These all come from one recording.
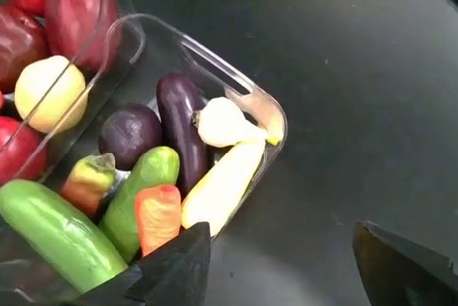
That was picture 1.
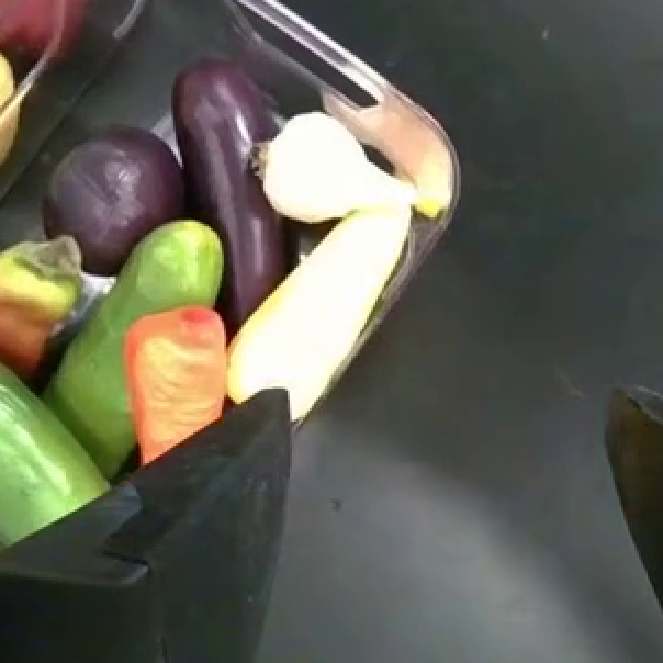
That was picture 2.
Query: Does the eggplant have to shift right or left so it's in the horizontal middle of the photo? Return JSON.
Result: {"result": "right"}
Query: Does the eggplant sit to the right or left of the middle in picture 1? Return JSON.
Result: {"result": "left"}
